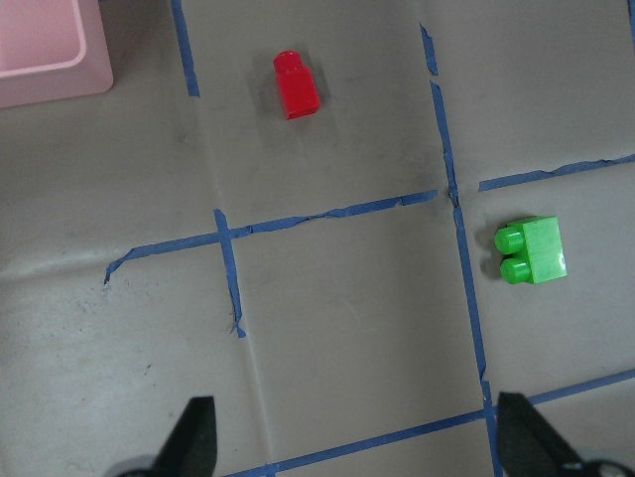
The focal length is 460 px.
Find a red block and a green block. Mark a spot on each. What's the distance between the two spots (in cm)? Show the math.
Red block: pixel (297, 84), depth ≈ 42.1 cm
Green block: pixel (533, 253), depth ≈ 45.8 cm
Gap in the image plane ≈ 28.0 cm
Depth gap = 45.8 − 42.1 = 3.7 cm
Total distance = √(gap in the image plane² + depth gap²) = √(28.0² + 3.7²) = 28.2 cm
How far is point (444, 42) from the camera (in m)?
0.471
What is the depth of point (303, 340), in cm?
46.7
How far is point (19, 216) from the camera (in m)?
0.424
